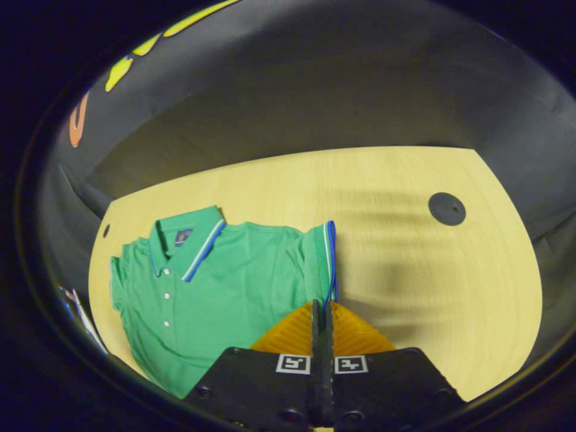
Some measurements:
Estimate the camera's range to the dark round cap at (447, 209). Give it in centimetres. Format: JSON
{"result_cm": 17.8}
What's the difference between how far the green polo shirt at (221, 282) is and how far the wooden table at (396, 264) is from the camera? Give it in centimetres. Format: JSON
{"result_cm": 3.5}
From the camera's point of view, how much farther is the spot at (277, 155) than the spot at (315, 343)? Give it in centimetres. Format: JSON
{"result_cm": 24.2}
